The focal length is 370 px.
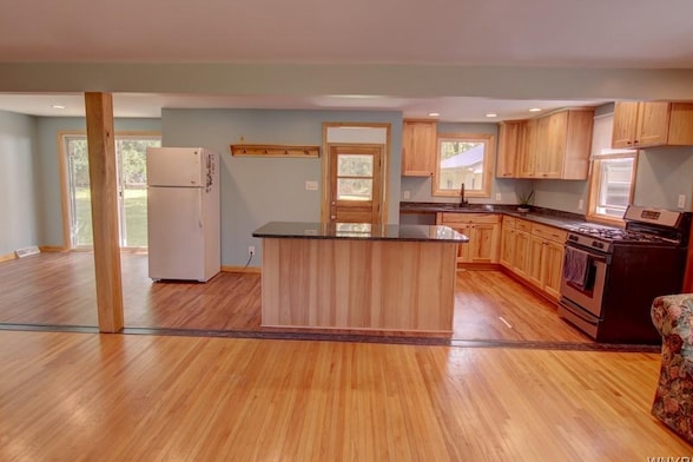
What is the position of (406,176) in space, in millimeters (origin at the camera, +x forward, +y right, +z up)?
(5759, 916, 850)

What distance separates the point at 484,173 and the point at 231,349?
4.76 meters

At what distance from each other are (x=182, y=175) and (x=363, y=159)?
235 centimetres

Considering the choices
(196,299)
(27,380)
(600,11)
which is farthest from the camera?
(196,299)

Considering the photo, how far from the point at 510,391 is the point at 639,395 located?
845 millimetres

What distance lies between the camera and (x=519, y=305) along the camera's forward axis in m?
4.17

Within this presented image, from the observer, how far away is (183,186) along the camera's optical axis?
4.47 metres

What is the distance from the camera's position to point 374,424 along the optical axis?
213 cm

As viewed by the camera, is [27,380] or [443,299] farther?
[443,299]

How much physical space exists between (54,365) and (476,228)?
506 cm

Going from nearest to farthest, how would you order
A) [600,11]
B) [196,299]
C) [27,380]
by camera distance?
[600,11] → [27,380] → [196,299]

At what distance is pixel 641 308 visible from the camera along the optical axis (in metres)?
3.18

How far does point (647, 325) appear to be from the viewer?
3.20 meters

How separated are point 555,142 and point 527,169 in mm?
739

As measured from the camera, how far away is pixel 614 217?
4.21 metres

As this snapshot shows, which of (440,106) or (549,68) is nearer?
(549,68)

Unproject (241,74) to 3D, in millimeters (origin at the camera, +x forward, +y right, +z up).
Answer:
(2920, -837, 1238)

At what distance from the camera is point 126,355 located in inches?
111

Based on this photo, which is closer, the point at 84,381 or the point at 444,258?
the point at 84,381

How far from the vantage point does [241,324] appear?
3443 millimetres

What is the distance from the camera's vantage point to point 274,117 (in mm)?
4988

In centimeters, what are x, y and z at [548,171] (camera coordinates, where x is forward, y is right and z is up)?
(495, 266, 79)

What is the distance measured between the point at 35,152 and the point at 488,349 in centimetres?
730
